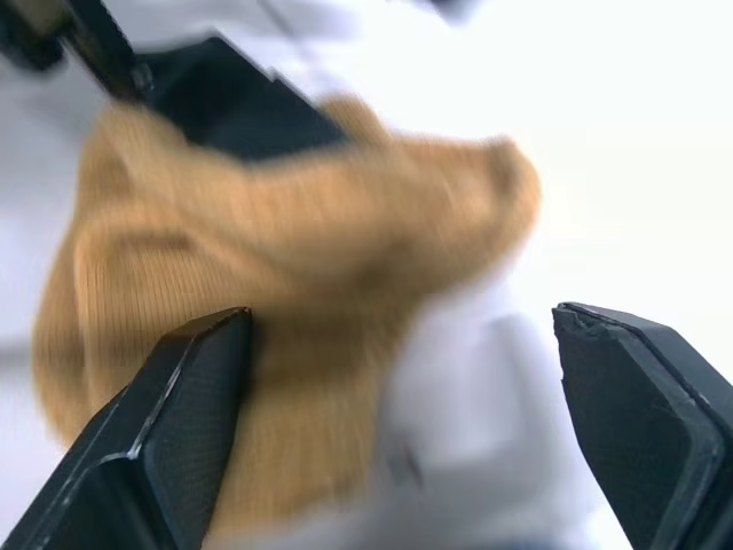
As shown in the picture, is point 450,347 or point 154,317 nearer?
point 154,317

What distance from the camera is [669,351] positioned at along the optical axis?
69 mm

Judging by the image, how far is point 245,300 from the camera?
97 mm

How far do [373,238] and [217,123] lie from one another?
0.153 ft

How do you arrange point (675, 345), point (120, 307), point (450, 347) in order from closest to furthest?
point (675, 345)
point (120, 307)
point (450, 347)

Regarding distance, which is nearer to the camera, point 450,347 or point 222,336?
point 222,336

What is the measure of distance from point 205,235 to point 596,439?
86 millimetres

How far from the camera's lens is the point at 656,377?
0.216 feet

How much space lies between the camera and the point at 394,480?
3.86 inches

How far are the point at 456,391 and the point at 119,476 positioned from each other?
0.079m

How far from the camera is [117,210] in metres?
0.097

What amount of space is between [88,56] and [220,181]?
0.164 feet

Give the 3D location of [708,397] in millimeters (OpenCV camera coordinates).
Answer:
(48, 17, 61)

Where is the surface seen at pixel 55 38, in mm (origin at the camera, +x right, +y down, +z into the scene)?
(-72, -56, 105)

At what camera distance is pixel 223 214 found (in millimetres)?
95

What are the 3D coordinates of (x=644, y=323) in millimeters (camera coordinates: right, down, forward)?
(49, 8, 78)

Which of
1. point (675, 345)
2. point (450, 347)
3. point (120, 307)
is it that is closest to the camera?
point (675, 345)

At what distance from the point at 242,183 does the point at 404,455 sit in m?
0.070

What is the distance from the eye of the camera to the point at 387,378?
0.351 ft

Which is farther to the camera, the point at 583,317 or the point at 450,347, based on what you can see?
the point at 450,347

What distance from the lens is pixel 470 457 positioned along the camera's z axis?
0.108 meters

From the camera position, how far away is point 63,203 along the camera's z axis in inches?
4.46
